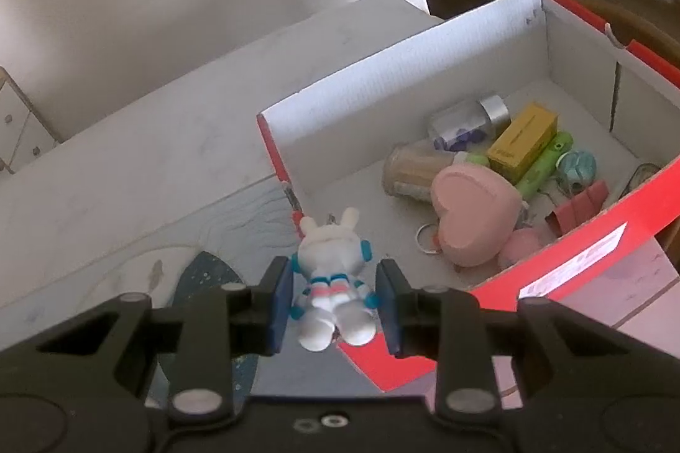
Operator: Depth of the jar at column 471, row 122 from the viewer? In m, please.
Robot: 0.365 m.
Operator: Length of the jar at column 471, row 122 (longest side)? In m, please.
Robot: 0.070 m.
